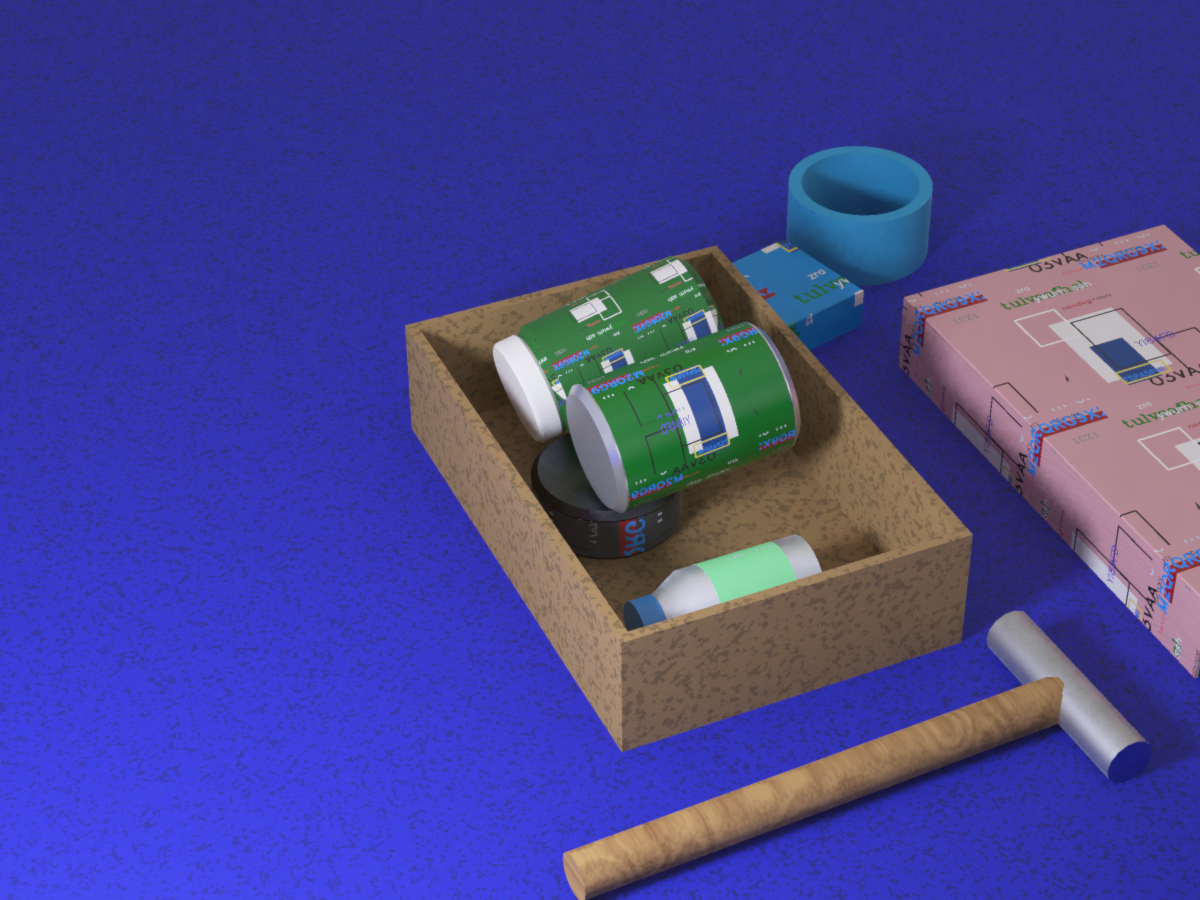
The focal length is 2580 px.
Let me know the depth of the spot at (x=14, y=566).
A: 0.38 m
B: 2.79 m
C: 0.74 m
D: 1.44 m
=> D: 1.44 m
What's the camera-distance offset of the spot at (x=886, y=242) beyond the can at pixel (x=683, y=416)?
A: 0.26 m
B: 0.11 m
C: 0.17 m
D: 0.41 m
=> A: 0.26 m
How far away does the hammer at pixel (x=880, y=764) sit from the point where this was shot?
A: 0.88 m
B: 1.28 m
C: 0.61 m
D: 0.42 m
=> B: 1.28 m
